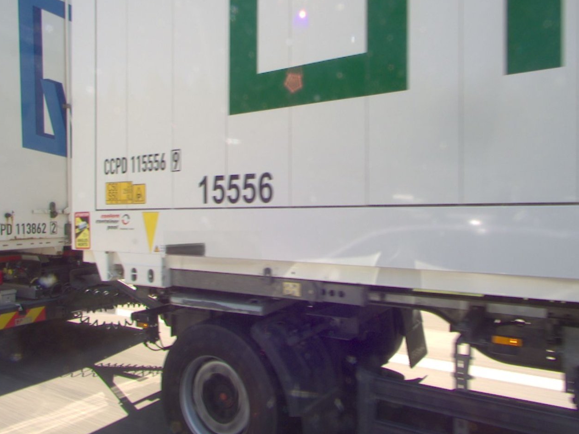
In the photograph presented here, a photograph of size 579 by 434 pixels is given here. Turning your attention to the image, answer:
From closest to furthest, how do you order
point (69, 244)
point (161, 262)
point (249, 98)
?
1. point (249, 98)
2. point (161, 262)
3. point (69, 244)

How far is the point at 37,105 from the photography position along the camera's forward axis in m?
3.82

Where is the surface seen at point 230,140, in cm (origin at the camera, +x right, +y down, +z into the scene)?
(-32, -40, 244)

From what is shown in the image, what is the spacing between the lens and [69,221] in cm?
409

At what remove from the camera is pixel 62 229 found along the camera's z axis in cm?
402

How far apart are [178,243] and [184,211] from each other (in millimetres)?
186

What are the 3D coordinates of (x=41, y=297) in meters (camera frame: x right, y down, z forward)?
(-2.28, 0.71, 4.06)

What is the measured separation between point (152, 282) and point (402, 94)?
10.8 feet

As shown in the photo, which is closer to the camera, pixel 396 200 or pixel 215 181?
pixel 396 200

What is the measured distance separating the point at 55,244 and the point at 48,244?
0.23 feet

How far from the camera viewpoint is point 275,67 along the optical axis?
2314mm

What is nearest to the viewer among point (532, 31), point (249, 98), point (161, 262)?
point (532, 31)

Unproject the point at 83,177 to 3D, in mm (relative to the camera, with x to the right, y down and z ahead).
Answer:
(-1968, -359, 4238)

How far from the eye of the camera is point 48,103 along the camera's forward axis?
155 inches

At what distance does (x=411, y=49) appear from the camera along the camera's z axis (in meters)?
1.94

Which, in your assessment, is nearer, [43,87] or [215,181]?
[215,181]

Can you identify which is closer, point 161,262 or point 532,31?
point 532,31

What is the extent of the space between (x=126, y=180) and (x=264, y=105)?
9.20 feet

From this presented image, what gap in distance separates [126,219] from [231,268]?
8.64ft

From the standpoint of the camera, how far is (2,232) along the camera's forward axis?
3.57m

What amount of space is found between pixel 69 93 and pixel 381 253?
3437 millimetres

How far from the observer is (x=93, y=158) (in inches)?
171

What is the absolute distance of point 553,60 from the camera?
5.67 ft
